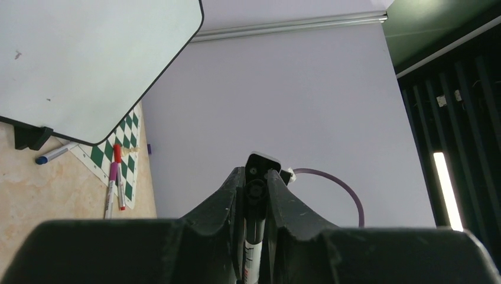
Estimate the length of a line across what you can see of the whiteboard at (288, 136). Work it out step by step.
True size ~ 92.7 cm
Edge pixels: (152, 151), (409, 124)
Size in the image = sqrt((409 - 152)**2 + (151 - 124)**2) = 258 px
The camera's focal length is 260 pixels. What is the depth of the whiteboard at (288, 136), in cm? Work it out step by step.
Distance from the camera = focal length * true size / size in the image = 260 * 92.7 / 258 = 93.4 cm
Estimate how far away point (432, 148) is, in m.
2.328
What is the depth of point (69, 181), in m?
0.385
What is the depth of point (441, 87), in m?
2.267
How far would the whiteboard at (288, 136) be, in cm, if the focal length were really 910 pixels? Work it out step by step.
Distance from the camera = focal length * true size / size in the image = 910 * 92.7 / 258 = 327.0 cm
